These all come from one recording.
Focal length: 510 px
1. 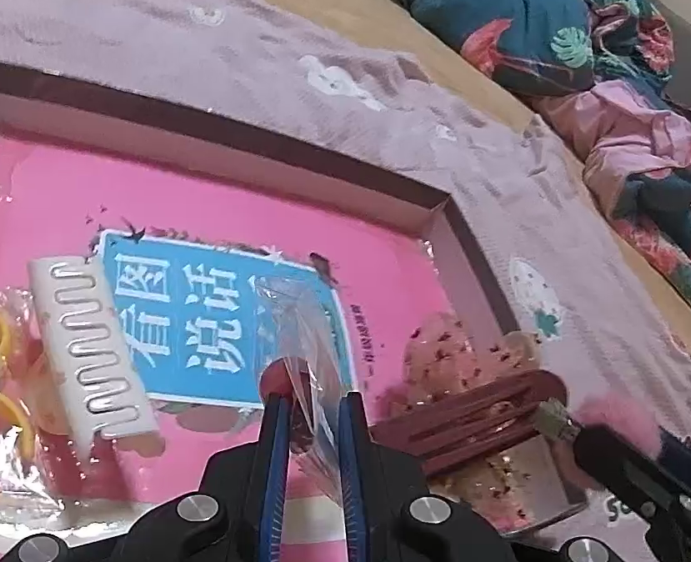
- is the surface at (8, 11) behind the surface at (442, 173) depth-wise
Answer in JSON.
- {"result": false}
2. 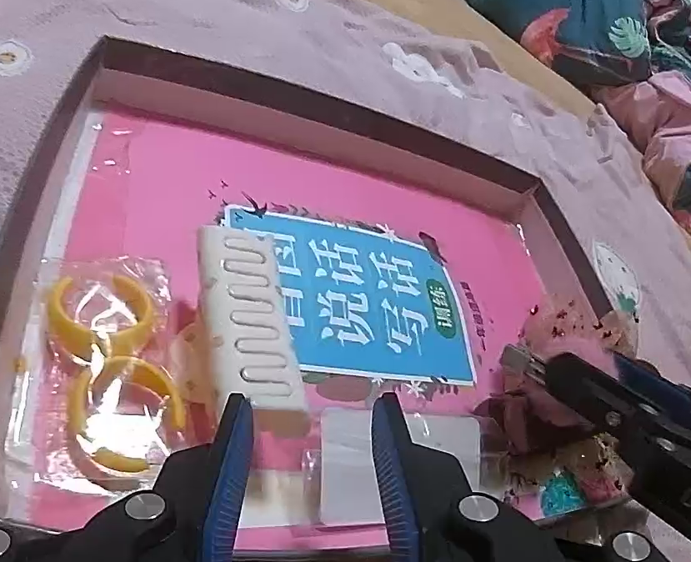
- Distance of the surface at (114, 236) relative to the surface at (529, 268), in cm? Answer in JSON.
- {"result_cm": 26.2}
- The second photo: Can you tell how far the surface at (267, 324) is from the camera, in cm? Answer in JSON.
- {"result_cm": 15.6}
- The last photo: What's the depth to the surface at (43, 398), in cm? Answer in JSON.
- {"result_cm": 14.0}
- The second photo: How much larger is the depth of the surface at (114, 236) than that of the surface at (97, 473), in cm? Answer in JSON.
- {"result_cm": 5.7}
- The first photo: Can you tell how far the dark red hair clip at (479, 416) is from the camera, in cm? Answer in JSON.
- {"result_cm": 22.2}
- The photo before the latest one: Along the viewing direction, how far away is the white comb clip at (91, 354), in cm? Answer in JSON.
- {"result_cm": 14.0}
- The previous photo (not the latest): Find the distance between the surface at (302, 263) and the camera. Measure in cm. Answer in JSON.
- {"result_cm": 27.7}
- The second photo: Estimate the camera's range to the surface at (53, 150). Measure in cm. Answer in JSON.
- {"result_cm": 17.3}
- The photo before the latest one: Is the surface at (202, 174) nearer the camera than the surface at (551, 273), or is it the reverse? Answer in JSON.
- {"result": "surface at (202, 174)"}
